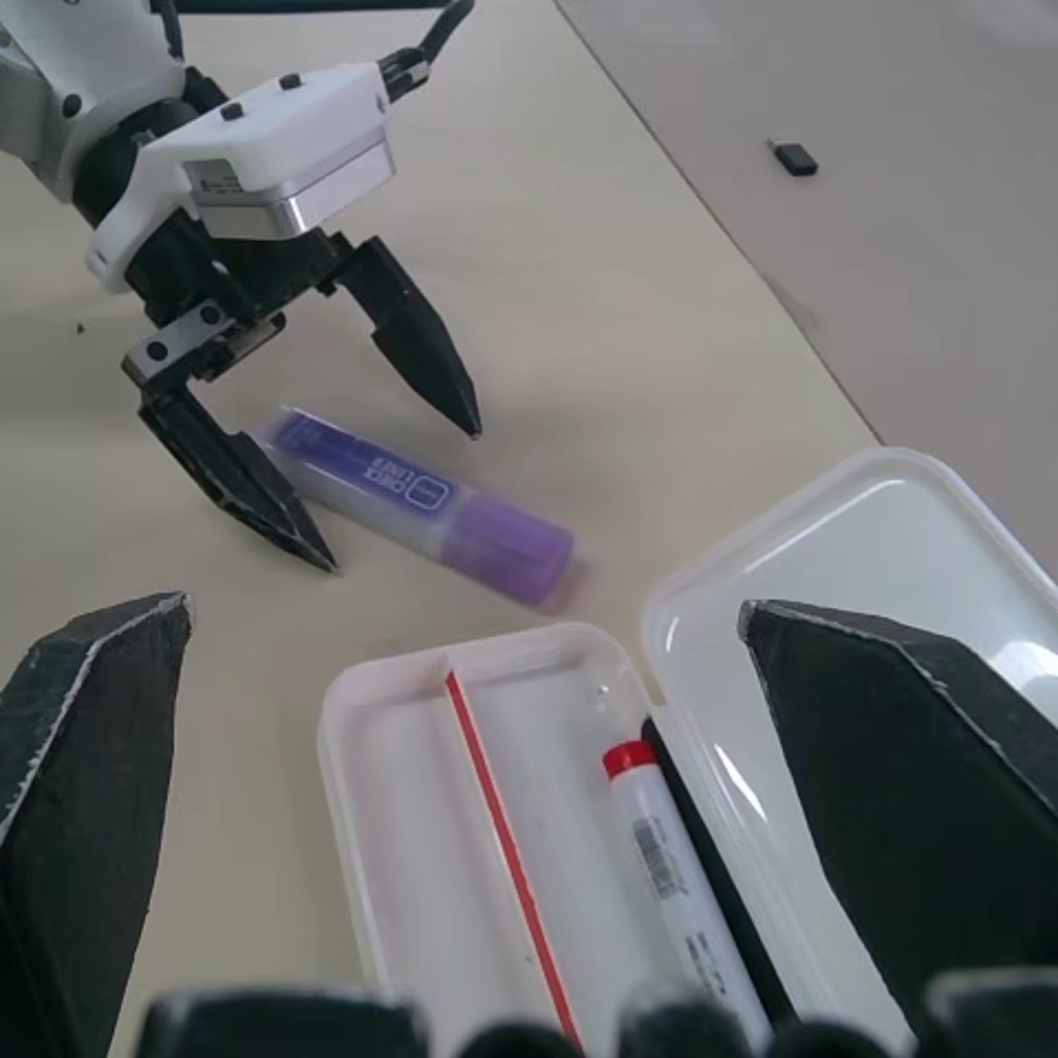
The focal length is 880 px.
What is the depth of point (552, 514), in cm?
29.5
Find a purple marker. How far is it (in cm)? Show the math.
Position in the image: (426, 512)
Endpoints: (261, 431), (561, 574)
Span in pixels = √((561 - 261)² + (574 - 431)²) = 332 px
Actual span ≈ 11.2 cm
Distance = focal length × actual span / span in pixels = 880 × 11.2 / 332 = 29.7 cm
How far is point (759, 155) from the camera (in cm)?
45.7
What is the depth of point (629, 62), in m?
0.521
